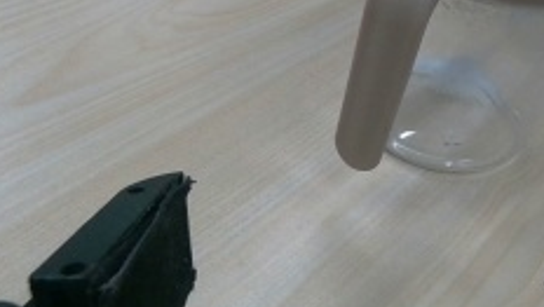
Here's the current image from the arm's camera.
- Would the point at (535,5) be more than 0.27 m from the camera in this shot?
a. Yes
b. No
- b
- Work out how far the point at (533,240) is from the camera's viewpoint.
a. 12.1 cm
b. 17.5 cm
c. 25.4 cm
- b
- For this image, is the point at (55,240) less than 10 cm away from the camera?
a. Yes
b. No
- b
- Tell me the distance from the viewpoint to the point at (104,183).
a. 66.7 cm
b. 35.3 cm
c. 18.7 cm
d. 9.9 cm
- c
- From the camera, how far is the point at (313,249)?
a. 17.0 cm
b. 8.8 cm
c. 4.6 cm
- a
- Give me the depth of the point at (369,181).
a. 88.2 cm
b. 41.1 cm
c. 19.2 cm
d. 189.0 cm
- c
